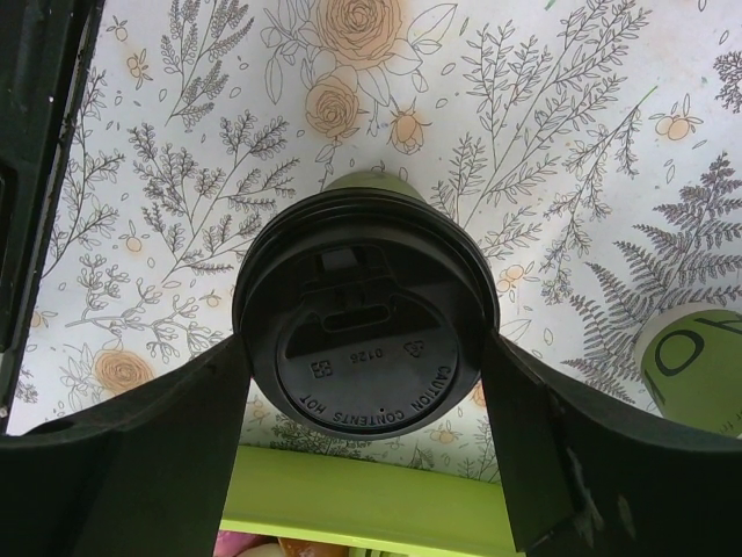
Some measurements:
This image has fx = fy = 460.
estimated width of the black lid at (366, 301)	8 centimeters
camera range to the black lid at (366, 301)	13 centimeters
